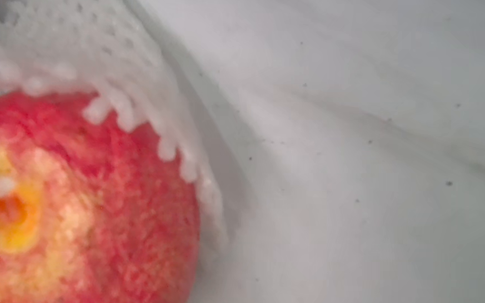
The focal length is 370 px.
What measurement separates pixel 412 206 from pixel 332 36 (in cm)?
5.5

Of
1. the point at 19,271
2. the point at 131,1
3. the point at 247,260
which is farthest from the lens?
the point at 131,1

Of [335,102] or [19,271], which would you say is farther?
[335,102]

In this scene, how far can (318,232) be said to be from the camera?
11.6 centimetres

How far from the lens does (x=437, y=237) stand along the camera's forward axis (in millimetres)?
117

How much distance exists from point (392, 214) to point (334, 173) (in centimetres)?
2.0

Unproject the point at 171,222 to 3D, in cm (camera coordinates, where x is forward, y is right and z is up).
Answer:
(8.2, -1.7, -1.5)

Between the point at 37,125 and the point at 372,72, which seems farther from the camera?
the point at 372,72

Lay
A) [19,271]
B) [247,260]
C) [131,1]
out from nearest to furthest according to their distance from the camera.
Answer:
[19,271]
[247,260]
[131,1]

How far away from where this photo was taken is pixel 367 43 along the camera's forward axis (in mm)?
133

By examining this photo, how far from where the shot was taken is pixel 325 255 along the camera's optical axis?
0.114 meters

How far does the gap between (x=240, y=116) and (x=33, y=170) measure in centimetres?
6.9

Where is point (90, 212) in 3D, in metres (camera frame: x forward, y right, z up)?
(0.070, -0.031, -0.011)

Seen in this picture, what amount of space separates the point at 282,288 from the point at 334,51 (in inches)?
2.81

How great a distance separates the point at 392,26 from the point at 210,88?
60 millimetres

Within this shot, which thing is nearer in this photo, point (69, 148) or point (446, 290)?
point (69, 148)

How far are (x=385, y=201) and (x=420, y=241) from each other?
14 mm

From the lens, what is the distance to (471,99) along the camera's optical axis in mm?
129

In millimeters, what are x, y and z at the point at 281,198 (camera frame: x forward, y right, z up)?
(118, 11, -14)

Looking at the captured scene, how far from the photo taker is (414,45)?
133 mm

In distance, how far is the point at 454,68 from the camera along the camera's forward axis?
5.18 inches

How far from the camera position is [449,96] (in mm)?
129

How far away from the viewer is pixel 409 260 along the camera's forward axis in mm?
115
